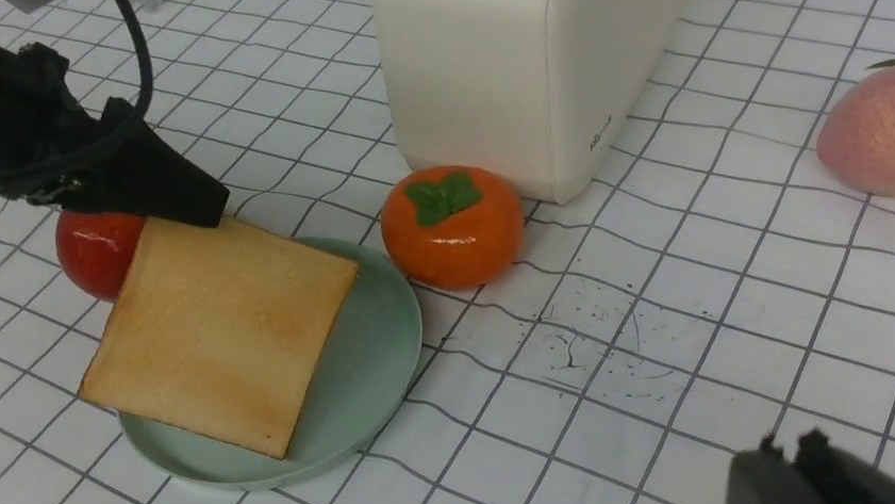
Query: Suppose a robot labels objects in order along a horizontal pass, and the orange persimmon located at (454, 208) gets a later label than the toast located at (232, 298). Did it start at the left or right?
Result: Left.
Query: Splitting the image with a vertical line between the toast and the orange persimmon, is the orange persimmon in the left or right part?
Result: Right.
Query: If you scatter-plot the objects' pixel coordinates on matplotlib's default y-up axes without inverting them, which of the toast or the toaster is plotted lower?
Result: The toaster.
